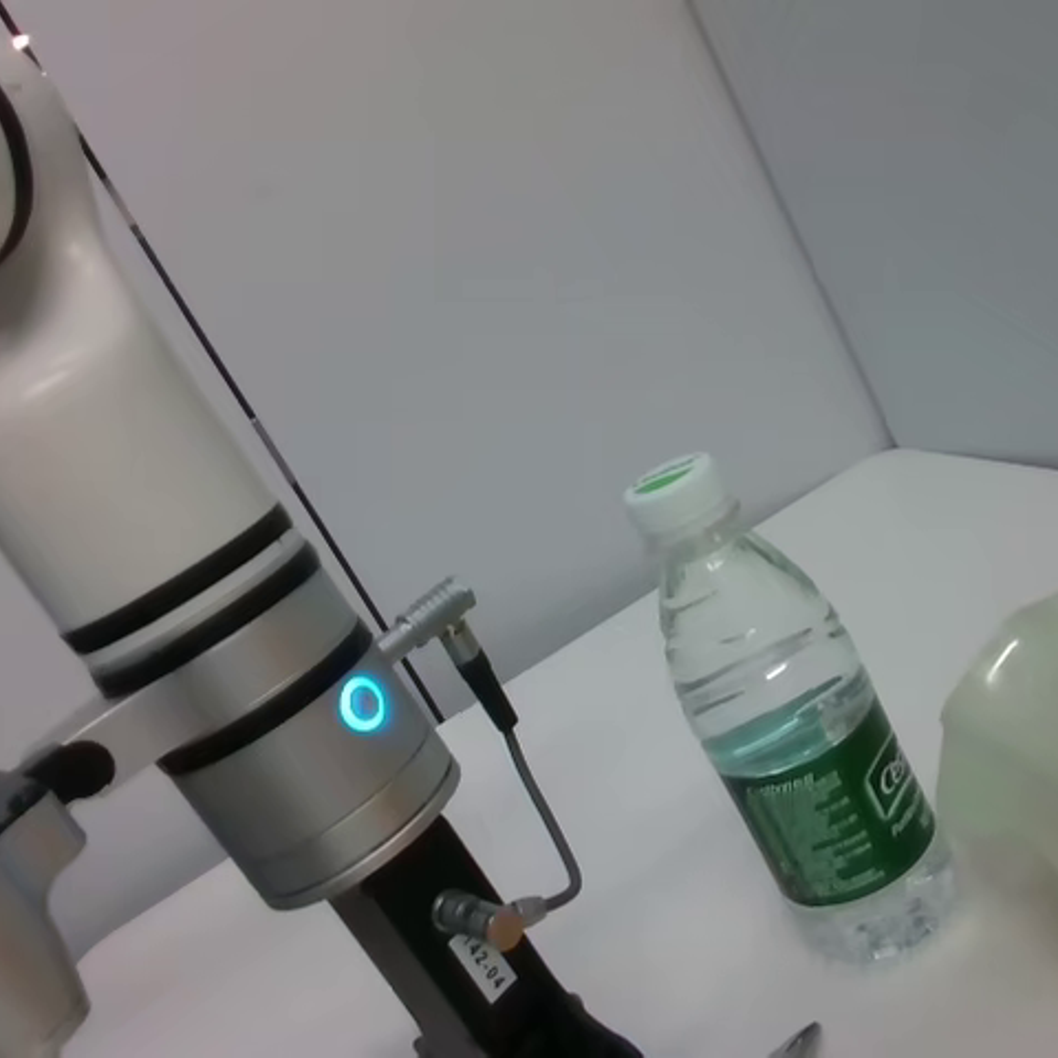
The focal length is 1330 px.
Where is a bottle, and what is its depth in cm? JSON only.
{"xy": [772, 684], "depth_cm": 41.8}
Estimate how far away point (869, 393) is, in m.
0.911
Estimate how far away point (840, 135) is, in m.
0.766
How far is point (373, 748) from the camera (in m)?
0.350
